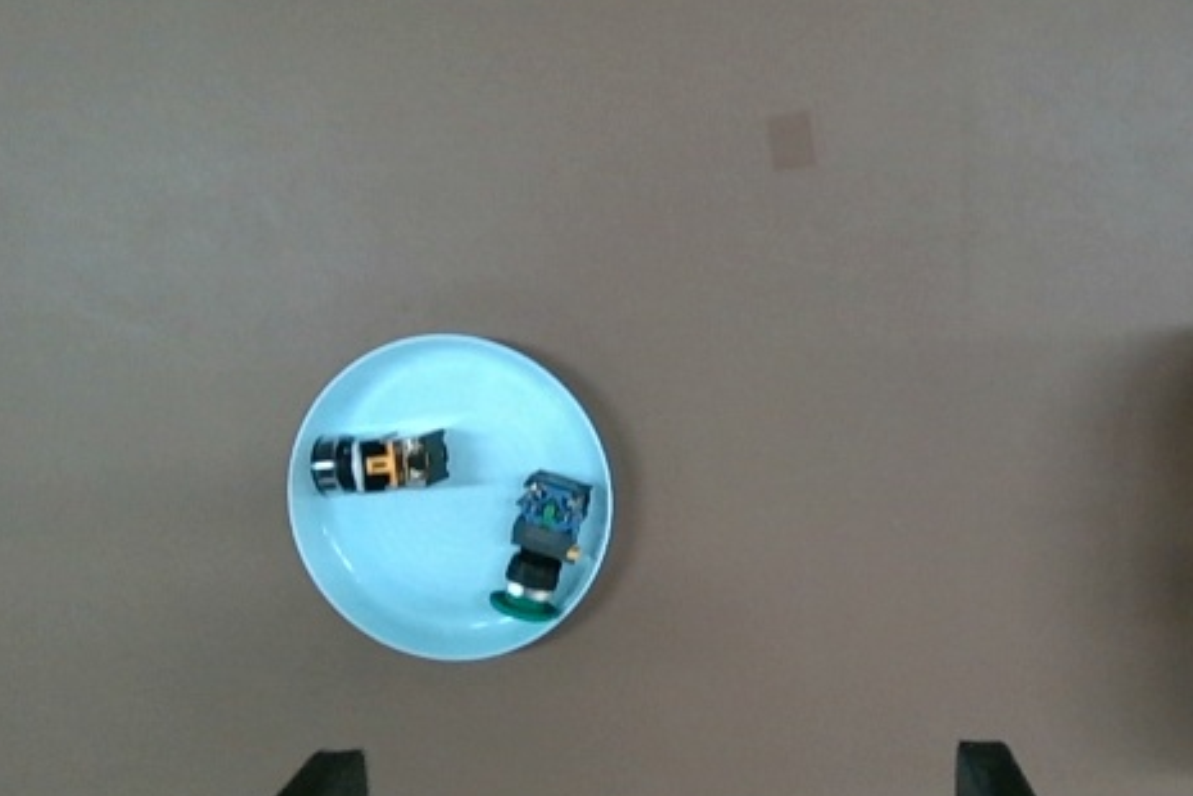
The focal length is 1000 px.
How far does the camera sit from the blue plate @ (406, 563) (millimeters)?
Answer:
Its depth is about 581 mm.
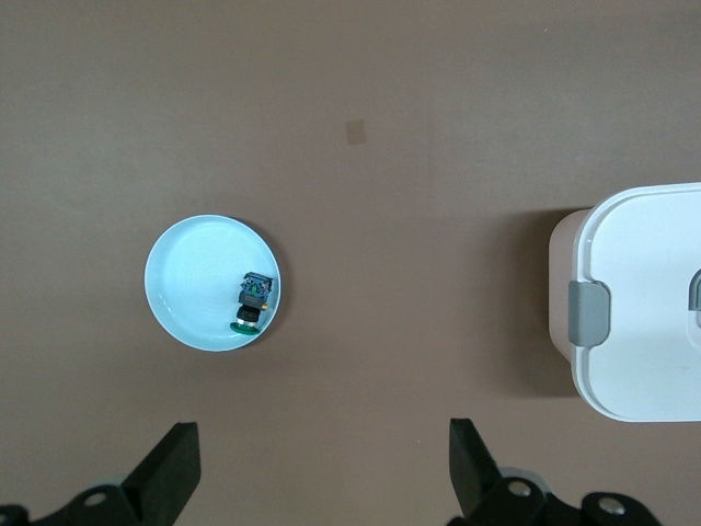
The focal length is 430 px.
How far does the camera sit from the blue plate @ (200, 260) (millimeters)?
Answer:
Its depth is about 580 mm.
